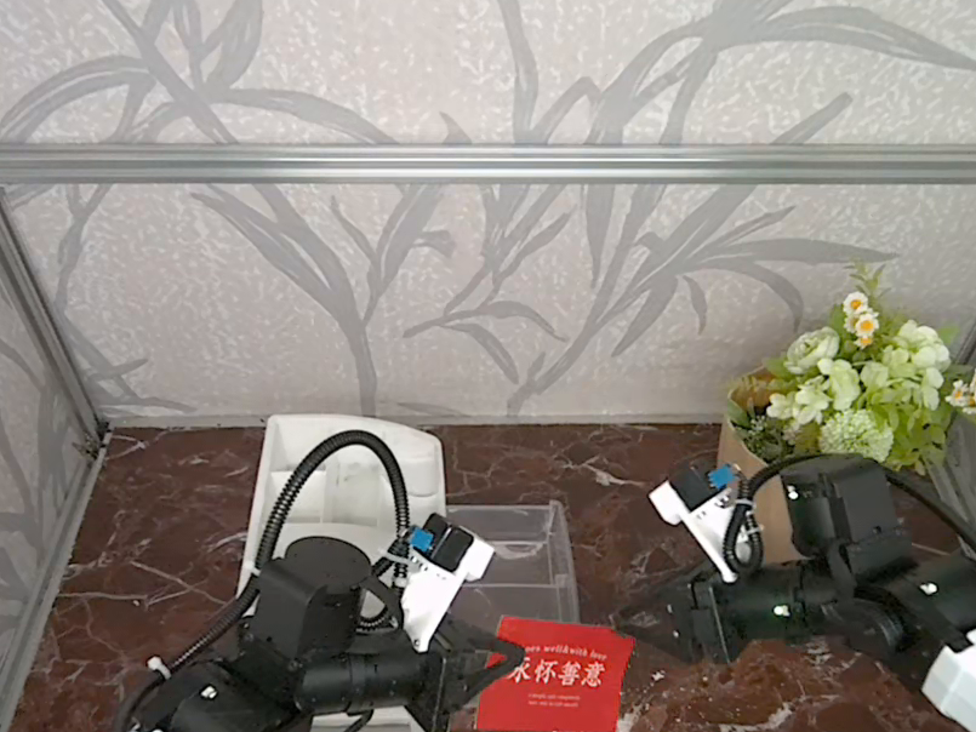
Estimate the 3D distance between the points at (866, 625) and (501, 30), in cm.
66.6
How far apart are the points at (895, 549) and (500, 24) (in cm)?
62.8
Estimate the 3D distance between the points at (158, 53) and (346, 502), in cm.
48.7
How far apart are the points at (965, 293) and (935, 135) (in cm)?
23.4
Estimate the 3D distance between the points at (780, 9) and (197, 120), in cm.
59.9
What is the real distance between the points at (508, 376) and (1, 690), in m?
0.73
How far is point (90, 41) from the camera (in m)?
0.88
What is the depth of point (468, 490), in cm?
116.2
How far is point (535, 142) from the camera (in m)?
0.97
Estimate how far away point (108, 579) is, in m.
1.07
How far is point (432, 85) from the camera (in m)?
0.92
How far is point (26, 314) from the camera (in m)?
1.09
